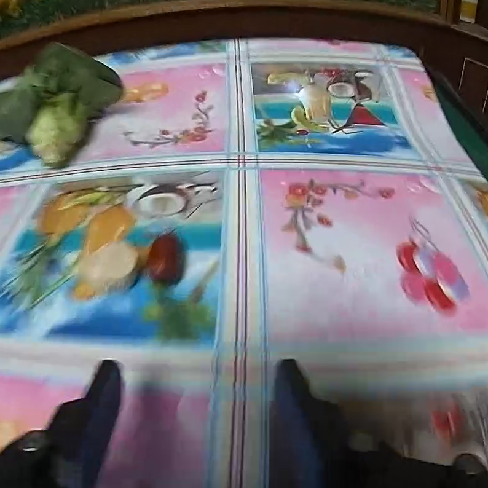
Is the red-brown date farther from the right or left edge of the photo? right
Does dragging the red-brown date rightward take it away from the middle of the image? no
